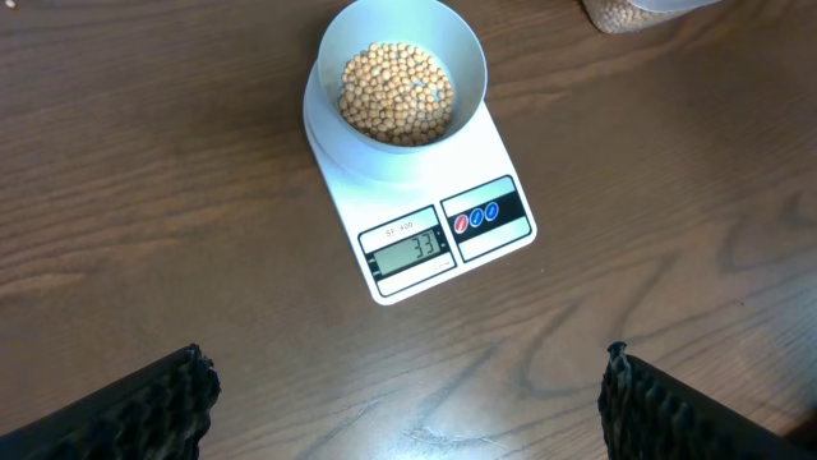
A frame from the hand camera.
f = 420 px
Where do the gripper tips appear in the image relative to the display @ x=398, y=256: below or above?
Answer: In the image, the gripper tips are below the display @ x=398, y=256.
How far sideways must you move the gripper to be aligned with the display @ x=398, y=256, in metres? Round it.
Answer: Roughly 0.01 m to the left.
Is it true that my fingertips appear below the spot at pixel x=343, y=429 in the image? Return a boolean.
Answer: False.
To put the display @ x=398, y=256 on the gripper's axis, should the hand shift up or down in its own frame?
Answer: The gripper should go down.
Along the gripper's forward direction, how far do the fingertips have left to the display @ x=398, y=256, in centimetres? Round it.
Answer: The display @ x=398, y=256: 22 cm.
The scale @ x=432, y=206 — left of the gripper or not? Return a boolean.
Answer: false
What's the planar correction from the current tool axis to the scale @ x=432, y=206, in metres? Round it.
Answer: It's 0.02 m to the right and 0.06 m down in the gripper's frame.
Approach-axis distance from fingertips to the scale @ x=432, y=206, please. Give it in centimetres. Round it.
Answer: About 25 cm along the axis.
